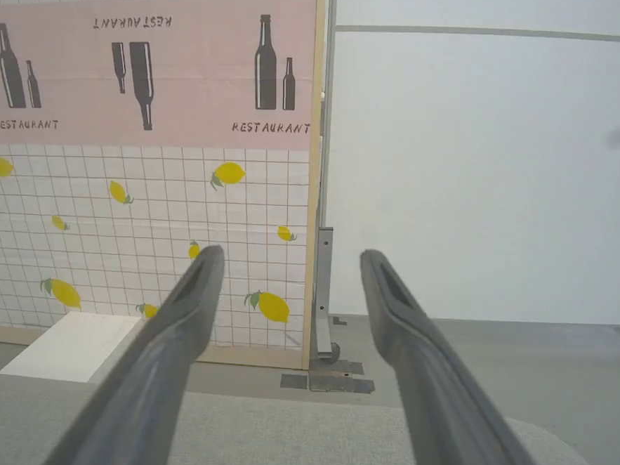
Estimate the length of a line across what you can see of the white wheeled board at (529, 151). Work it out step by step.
Actual size ≈ 79.2 cm
Endpoints: (523, 320), (534, 37)
Size in the image = √((534 − 523)² + (320 − 37)²) = 283 px
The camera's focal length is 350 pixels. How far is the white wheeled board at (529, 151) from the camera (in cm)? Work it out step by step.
Depth = focal length × actual size ÷ size in the image = 350 × 79.2 ÷ 283 = 98.0 cm
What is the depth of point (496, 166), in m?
0.92
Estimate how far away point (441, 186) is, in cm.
95.2
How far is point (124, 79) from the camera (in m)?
0.77
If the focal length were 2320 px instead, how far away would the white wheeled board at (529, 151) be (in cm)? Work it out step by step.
Depth = focal length × actual size ÷ size in the image = 2320 × 79.2 ÷ 283 = 649.3 cm
